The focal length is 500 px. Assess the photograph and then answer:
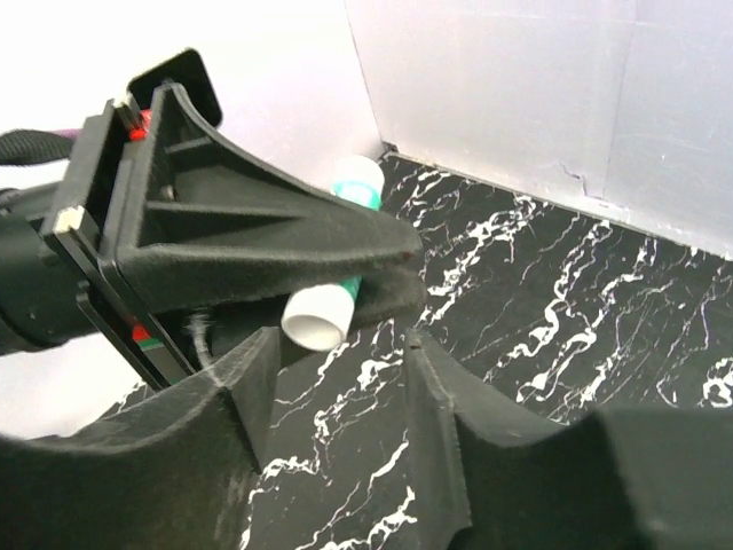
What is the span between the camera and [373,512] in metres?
0.473

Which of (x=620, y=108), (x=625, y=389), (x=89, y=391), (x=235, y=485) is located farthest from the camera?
(x=89, y=391)

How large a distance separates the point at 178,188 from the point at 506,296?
1.637 ft

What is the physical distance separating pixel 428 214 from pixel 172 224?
2.026ft

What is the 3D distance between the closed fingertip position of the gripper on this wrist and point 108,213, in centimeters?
8.1

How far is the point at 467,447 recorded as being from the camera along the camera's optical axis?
2.80 inches

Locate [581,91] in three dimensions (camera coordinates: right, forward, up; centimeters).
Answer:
(25.6, 59.2, 21.9)

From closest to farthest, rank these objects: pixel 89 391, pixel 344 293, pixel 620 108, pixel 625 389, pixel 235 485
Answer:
pixel 235 485, pixel 344 293, pixel 625 389, pixel 620 108, pixel 89 391

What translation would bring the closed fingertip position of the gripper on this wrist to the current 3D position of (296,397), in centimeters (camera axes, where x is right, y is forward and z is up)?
(-7.4, 43.3, -12.4)

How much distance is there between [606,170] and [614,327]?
21.4cm

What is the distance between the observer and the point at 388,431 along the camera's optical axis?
1.722 feet

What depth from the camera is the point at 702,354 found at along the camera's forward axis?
0.499 metres

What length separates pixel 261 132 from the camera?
2.347 ft

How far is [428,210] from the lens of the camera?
0.746m

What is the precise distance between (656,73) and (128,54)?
572mm

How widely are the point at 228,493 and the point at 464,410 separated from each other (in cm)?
5.2

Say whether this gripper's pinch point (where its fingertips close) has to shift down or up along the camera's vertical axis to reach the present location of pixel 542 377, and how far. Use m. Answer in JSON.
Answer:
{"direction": "down", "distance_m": 0.089}

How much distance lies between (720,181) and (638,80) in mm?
143

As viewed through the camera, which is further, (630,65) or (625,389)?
(630,65)

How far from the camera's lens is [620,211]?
64.6 cm

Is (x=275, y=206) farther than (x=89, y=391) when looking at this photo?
No

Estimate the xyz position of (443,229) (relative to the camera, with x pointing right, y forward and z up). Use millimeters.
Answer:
(110, 710, 64)

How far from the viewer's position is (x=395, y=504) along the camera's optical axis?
1.552ft

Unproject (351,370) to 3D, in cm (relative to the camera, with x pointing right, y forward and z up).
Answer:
(-1.9, 58.9, -11.3)

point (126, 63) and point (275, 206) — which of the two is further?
point (126, 63)

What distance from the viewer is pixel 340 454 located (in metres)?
0.521

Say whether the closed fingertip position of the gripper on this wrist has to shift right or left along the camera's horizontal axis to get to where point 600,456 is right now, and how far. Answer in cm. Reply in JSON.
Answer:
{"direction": "right", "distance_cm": 2.7}
